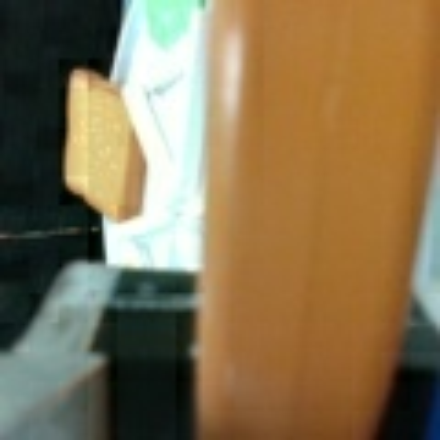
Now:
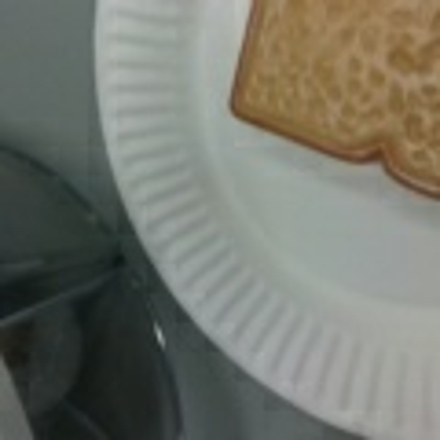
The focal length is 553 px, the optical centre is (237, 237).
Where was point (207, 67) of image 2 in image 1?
out of view
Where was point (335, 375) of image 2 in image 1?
out of view
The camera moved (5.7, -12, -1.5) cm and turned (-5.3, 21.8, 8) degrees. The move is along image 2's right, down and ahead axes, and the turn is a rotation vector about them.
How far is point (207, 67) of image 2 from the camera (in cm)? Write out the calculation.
In image 1: out of view, so can't triangulate
Depth ≈ 20.4 cm
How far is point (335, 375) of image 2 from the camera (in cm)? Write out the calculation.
In image 1: out of view, so can't triangulate
Depth ≈ 18.8 cm
